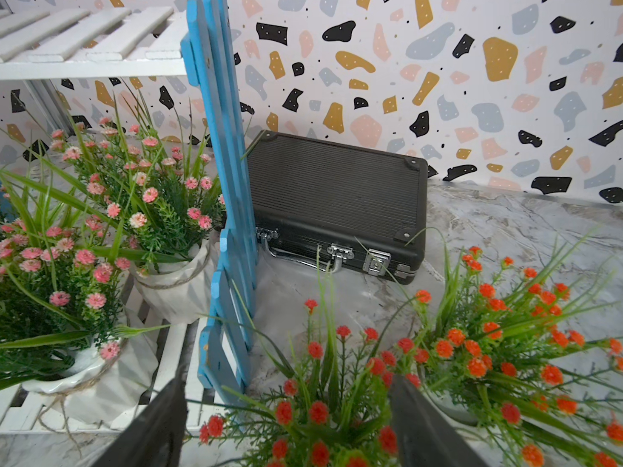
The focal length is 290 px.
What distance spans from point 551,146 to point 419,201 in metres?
0.262

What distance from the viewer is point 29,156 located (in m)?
0.558

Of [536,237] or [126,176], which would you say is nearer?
[126,176]

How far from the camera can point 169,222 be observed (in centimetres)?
22.1

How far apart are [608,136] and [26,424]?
80.5 centimetres

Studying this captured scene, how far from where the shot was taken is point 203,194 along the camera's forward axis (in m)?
0.248

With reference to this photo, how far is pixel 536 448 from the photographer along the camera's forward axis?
0.160m

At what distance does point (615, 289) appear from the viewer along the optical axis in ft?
1.325

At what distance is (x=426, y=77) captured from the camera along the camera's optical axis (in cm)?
46.1

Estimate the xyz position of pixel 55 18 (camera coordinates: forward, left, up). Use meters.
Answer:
(0.184, 0.180, 0.141)

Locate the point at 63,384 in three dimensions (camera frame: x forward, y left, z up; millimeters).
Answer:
(199, 185, -105)

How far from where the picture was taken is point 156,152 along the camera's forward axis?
0.671 feet

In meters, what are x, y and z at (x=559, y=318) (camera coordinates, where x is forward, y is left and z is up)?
(0.192, -0.153, -0.049)

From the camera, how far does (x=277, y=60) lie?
484 mm

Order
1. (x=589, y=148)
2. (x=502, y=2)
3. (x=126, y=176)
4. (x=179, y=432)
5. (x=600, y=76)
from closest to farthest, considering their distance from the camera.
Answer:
(x=179, y=432) < (x=126, y=176) < (x=502, y=2) < (x=600, y=76) < (x=589, y=148)

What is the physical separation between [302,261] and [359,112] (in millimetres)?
286

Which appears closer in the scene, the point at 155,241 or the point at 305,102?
the point at 155,241

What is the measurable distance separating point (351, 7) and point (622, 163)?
47.3 centimetres

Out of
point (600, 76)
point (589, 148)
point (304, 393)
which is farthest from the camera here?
point (589, 148)

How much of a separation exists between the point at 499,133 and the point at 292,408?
1.711 ft

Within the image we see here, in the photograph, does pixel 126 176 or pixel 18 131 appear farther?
pixel 18 131

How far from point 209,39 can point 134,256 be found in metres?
0.159

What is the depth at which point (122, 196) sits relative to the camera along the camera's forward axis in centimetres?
20.1
